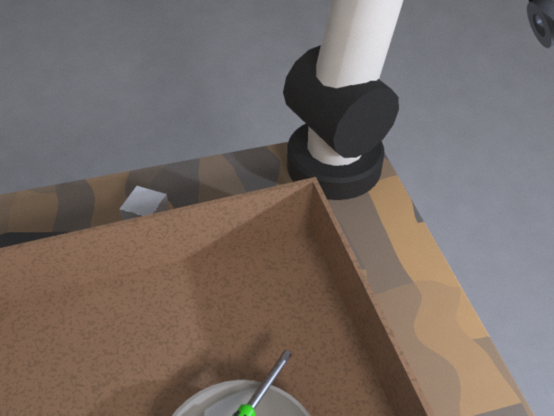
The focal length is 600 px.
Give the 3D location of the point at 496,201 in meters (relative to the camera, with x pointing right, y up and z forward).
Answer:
(0.620, 0.018, 1.689)

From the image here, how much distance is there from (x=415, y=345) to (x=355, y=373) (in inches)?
2.57

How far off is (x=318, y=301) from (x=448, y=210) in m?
1.18

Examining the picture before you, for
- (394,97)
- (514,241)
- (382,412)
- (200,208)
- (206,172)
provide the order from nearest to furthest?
(382,412), (200,208), (394,97), (206,172), (514,241)

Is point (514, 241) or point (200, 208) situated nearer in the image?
point (200, 208)

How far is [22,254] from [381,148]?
39.0 cm

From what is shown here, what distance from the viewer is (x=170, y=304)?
576 millimetres

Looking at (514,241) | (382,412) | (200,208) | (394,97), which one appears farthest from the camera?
(514,241)

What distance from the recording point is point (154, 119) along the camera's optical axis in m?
1.94

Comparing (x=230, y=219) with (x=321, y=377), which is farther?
(x=230, y=219)

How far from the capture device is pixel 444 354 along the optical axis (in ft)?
1.78

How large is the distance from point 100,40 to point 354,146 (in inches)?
74.21

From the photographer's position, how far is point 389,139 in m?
1.87

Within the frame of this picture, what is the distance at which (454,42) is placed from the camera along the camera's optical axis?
2.23 meters

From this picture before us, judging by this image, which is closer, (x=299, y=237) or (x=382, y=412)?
(x=382, y=412)

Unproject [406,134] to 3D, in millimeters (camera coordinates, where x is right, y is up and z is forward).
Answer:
(408, 231, 1883)

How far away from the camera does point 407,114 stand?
76.73 inches

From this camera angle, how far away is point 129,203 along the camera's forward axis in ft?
2.03

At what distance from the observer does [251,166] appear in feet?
2.32

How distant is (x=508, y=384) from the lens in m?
0.52

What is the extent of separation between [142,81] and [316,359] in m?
1.72

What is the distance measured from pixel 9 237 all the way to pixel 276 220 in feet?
0.93

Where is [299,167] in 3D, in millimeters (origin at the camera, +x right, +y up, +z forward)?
(24, 44, 660)
